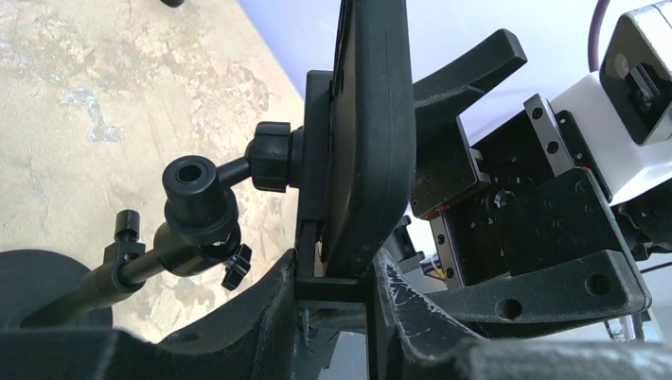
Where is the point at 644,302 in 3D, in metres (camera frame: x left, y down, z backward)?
(-0.109, 0.040, -0.136)

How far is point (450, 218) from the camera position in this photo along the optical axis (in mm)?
230

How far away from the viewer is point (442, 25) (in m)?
0.63

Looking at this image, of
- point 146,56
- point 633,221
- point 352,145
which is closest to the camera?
point 352,145

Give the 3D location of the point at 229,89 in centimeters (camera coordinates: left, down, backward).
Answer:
(14.4, -13.8, -56.4)

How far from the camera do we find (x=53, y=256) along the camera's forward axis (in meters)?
0.32

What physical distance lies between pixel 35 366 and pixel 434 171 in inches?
8.39

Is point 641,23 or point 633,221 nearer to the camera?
point 641,23

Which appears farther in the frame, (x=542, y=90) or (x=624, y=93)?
(x=542, y=90)

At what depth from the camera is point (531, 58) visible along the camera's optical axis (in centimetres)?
61.6

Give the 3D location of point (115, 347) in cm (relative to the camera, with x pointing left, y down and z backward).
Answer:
(1.8, 1.3, -3.5)

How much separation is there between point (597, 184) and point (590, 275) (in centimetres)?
4.1

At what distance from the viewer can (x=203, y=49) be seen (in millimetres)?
549

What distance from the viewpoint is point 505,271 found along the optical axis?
195 millimetres

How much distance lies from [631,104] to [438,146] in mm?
96

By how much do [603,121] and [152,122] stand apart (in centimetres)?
41.7

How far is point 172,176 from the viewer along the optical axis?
0.16 meters

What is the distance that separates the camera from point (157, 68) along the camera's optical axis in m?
0.47

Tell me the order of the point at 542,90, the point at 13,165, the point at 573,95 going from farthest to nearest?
the point at 542,90 → the point at 13,165 → the point at 573,95

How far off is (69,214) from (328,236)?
30.8 centimetres

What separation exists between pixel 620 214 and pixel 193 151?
1.373 ft

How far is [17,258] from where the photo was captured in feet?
0.99

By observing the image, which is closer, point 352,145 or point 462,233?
point 352,145
